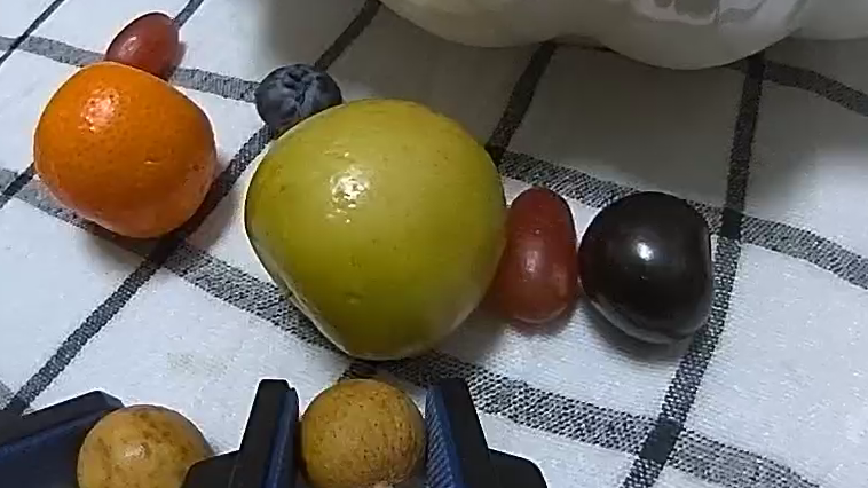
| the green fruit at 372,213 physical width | 4.1 centimeters |
